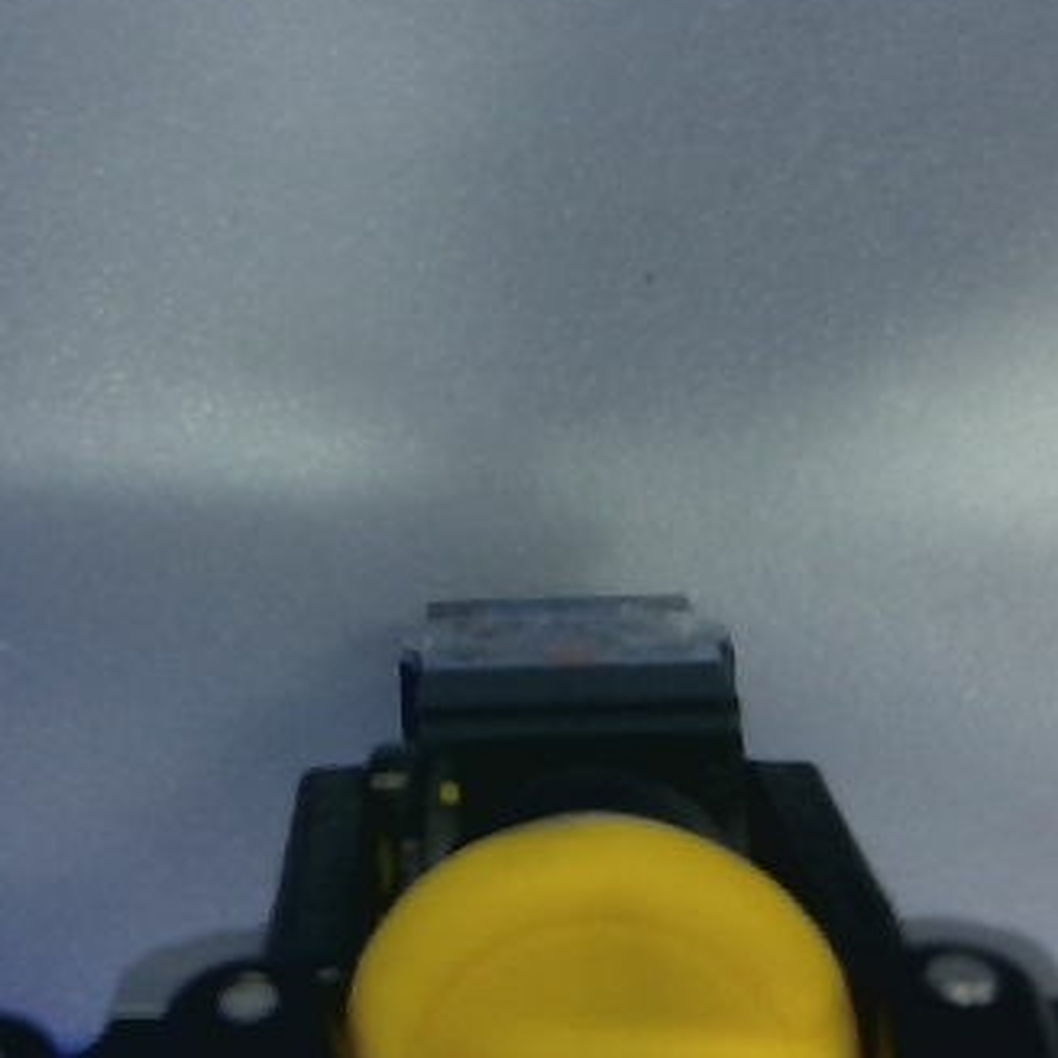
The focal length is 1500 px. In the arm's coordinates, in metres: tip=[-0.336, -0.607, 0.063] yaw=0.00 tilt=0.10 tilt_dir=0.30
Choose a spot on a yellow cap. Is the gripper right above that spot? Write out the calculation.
Yellow cap: at (580, 952)
Where the gripper would land: (514, 739)
Gap right in the image: about -0.005 m (measured parallel to the ground, though from here the point appears right of the landing spot)
Gap up in the image: about 0.012 m (measured parallel to the ground, though from here the point appears below the landing spot)
Image right, in the arm's axes = (cos(yaw), sin(yaw)) = (cos(0.00), sin(0.00)) = (1.000, 0.000)
Image up, in the arm's axes = (-sin(yaw), cos(yaw)) = (0.000, 1.000)
Move = gap right * image right + gap up * image up = -0.005 * (1.000, 0.000) + 0.012 * (0.000, 1.000) = (-0.005, 0.012) m
Goal = tip + move = (-0.336, -0.607) + (-0.005, 0.012) = (-0.341, -0.595) m
Length of the move = sqrt((-0.005)^2 + 0.012^2) = 0.013 m
Lined up (within 0.02 m)? 0.013 < 0.02, so yes
